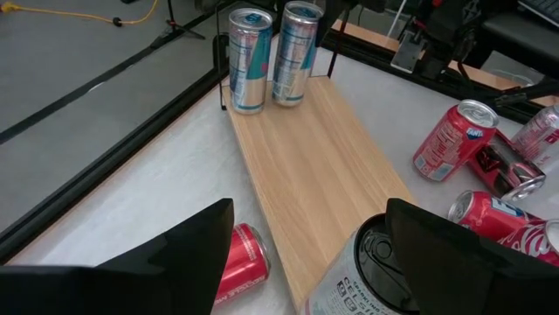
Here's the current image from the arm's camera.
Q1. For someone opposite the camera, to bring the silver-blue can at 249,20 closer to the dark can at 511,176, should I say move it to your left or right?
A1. left

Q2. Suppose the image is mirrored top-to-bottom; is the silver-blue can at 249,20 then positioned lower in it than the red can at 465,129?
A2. yes

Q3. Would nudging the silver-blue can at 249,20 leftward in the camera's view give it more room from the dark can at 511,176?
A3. yes

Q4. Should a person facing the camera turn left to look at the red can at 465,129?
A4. yes

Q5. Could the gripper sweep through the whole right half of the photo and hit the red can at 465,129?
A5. yes

